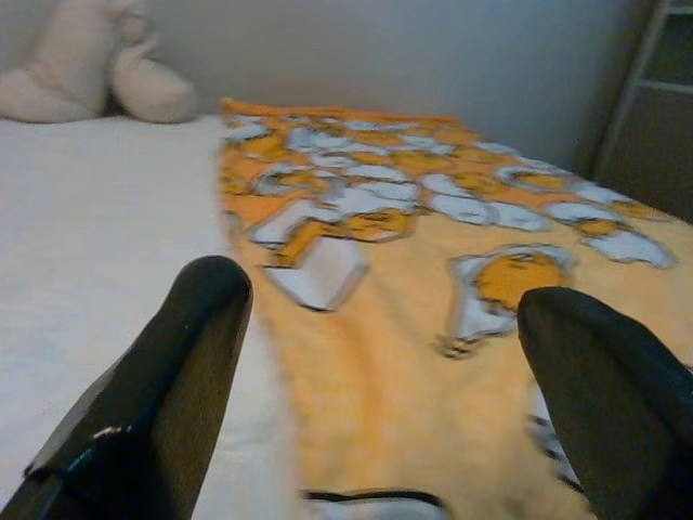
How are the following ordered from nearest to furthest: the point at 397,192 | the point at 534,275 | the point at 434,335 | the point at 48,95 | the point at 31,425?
the point at 31,425, the point at 434,335, the point at 534,275, the point at 397,192, the point at 48,95

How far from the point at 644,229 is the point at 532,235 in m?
0.234

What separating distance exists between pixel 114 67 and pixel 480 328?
1.110 m

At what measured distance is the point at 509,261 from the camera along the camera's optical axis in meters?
0.584

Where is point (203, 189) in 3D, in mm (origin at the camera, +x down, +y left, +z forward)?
(-123, 250, 762)

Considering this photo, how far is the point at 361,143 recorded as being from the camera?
1106 millimetres

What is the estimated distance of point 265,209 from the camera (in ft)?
2.236

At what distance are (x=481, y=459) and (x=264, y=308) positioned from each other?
0.243m

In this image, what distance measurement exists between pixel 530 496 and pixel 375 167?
704mm

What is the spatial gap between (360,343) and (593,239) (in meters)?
0.475

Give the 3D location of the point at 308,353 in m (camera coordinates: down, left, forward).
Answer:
(0.084, 0.036, 0.401)

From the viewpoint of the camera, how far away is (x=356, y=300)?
1.480 feet

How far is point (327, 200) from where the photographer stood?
2.424ft

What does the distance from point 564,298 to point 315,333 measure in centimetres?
34.3

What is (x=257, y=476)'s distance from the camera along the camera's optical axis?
328mm

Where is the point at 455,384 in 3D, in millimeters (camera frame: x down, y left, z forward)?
(109, -95, 390)

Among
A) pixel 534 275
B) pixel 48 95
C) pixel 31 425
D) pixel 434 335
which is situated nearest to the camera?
pixel 31 425

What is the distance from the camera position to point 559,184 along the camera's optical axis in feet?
3.050

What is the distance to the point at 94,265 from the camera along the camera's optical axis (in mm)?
526

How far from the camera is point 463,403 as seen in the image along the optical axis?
37.6cm

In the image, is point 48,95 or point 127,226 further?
point 48,95

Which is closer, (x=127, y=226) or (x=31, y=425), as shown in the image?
(x=31, y=425)
